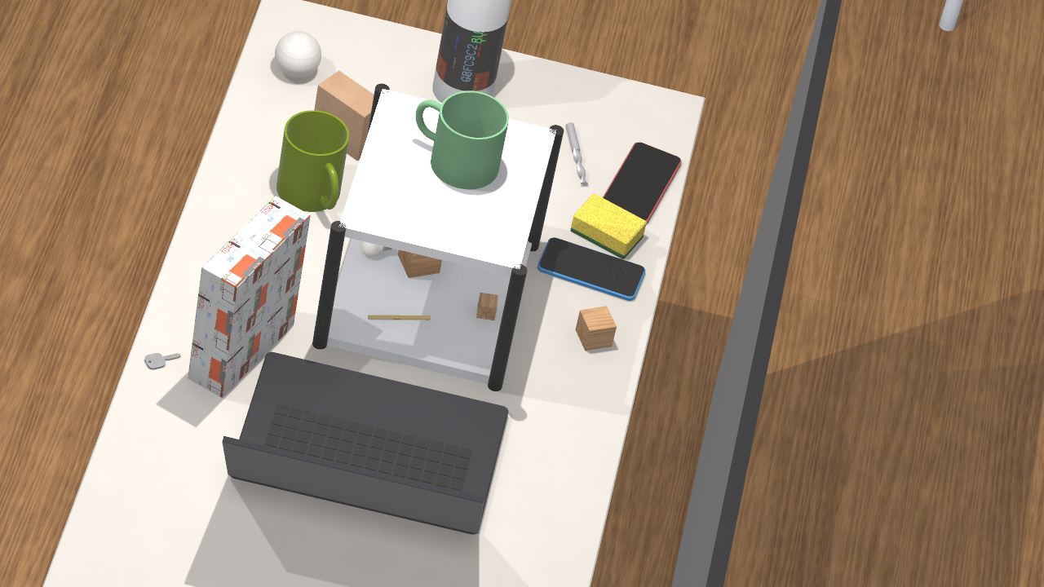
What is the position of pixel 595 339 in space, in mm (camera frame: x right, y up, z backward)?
(100, -62, -5096)

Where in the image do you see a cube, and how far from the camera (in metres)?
(487, 306), 5.080 metres

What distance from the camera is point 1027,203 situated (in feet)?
20.810

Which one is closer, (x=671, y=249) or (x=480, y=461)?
(x=480, y=461)

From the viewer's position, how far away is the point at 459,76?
5.351 meters

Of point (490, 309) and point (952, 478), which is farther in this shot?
point (952, 478)

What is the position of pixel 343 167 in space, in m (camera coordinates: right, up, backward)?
(-0.246, 0.174, -5.196)

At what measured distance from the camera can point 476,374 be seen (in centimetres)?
502.8

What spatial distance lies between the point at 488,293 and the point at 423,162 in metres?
0.222

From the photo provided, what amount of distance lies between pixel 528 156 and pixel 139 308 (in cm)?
106.2

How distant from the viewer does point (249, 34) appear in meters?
5.443

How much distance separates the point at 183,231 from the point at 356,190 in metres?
0.332

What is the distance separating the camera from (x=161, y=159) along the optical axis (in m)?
6.109

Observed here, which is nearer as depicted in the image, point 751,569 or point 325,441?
point 325,441

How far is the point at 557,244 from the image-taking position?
522.8cm

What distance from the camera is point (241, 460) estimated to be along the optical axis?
15.539 ft

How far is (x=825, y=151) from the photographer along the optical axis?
635.8cm

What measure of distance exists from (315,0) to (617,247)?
1366 millimetres
